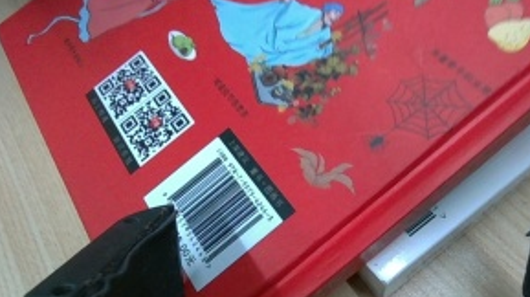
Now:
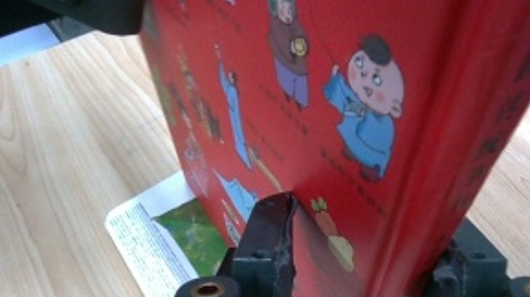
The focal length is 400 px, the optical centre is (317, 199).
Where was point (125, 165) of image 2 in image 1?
out of view
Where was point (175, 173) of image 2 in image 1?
out of view
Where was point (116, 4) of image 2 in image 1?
moved
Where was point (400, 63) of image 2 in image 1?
moved
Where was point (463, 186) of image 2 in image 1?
on the gripper
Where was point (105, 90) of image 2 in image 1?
out of view
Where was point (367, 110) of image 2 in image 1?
moved
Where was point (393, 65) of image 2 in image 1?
moved
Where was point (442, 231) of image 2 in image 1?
on the gripper
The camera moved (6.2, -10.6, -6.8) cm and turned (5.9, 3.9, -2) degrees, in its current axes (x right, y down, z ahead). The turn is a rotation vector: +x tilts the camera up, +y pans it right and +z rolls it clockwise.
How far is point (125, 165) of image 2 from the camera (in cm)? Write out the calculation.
Match in image 1: out of view, so can't triangulate
Depth by eye: about 28.8 cm
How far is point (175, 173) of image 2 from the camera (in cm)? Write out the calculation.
Match in image 1: out of view, so can't triangulate
Depth by eye: about 28.5 cm
